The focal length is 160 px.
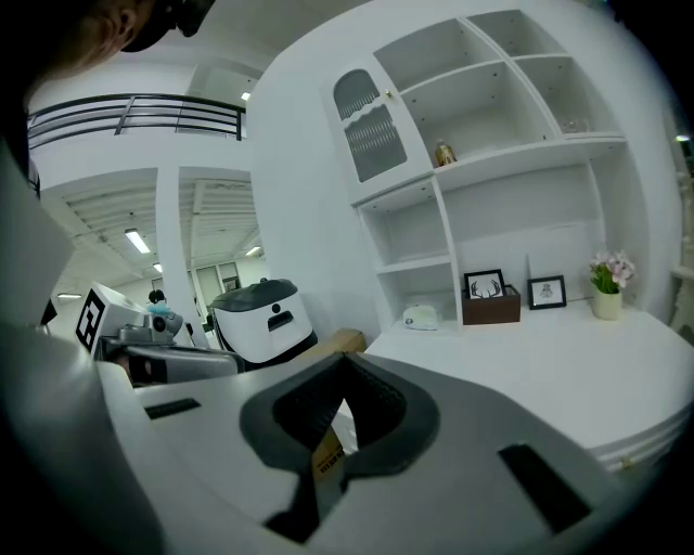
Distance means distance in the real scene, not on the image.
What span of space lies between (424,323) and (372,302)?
394 millimetres

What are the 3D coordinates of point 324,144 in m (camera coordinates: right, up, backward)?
(-0.148, 0.823, -0.869)

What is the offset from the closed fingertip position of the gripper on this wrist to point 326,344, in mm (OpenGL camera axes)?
(-105, -310, -710)

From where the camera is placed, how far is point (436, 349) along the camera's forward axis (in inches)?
17.01

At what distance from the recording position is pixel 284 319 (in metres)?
0.903

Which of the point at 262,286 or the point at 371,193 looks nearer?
the point at 371,193

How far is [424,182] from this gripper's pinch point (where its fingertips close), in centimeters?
51.1

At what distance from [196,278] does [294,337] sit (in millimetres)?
5929

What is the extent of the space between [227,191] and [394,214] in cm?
262.1

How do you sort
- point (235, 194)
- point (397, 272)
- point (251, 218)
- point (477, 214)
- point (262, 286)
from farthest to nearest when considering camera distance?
1. point (251, 218)
2. point (235, 194)
3. point (262, 286)
4. point (397, 272)
5. point (477, 214)

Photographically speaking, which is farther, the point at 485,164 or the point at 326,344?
the point at 326,344

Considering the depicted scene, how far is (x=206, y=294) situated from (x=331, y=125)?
6405mm

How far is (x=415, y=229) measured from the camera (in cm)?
68.7

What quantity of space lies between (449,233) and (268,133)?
1.857 m

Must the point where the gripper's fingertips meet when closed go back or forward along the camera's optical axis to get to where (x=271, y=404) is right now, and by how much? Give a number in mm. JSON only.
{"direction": "back", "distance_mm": 62}

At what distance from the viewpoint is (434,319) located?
51.5 centimetres

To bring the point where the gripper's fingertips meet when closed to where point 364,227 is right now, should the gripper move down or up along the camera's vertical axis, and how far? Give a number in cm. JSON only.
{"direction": "up", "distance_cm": 22.7}

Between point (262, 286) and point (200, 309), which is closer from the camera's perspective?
point (262, 286)

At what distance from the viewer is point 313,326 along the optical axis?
1308 mm

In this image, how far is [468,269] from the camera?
23.47 inches

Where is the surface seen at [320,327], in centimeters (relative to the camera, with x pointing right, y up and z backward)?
(-22.0, -42.1, -125.4)

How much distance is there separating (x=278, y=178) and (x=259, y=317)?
1159 mm

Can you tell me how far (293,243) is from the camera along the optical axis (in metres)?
1.255

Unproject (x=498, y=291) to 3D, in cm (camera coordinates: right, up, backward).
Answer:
(55.7, -6.0, -48.2)

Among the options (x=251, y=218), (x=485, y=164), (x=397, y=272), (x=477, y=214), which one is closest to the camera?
(x=485, y=164)

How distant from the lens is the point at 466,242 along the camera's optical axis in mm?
582

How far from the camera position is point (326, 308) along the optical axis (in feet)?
3.800
